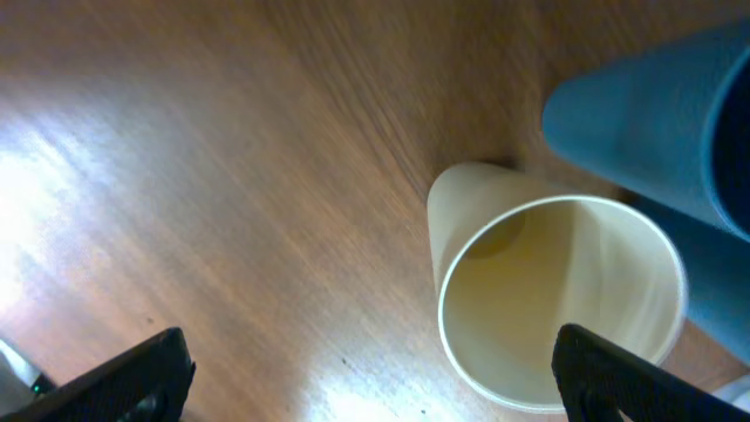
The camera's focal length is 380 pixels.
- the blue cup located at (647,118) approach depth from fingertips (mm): 87
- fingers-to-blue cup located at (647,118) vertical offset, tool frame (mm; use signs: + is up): 38
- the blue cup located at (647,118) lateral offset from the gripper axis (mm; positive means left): -113
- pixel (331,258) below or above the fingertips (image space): above
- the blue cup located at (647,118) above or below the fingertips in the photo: above
